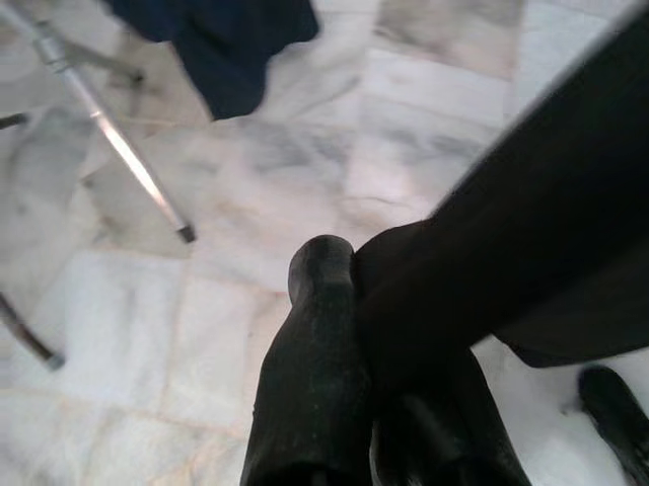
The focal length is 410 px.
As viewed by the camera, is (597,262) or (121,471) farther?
(121,471)

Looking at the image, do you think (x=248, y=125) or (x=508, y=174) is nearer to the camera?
(x=508, y=174)

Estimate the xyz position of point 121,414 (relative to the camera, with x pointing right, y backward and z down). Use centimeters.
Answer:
(-37.3, -73.7, 30.9)

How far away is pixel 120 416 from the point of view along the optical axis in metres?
0.736

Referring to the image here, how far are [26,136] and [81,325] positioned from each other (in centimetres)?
52.3

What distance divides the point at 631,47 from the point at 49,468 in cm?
96.3

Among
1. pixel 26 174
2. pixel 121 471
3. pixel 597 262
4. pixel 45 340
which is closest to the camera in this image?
pixel 597 262

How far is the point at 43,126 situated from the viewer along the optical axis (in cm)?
98.5

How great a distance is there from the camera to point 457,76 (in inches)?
33.30

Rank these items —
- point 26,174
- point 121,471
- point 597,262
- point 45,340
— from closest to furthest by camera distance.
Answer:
point 597,262 < point 121,471 < point 45,340 < point 26,174

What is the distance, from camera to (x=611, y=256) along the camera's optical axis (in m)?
0.062

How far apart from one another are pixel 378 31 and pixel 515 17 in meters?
0.291

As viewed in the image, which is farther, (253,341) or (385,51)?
(385,51)

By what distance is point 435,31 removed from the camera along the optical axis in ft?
2.902

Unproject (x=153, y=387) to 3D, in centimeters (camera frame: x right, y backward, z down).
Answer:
(-31.6, -74.3, 26.1)

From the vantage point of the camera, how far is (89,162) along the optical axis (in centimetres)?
92.4

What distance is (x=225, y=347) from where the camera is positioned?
2.438ft

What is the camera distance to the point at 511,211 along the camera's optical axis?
0.067 m

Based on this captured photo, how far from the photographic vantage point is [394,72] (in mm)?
870

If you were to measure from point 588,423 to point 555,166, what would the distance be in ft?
2.343

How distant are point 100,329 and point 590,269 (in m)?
0.892

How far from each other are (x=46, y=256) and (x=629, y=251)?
1033 mm

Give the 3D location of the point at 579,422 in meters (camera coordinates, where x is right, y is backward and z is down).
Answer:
(0.382, -0.613, 0.269)
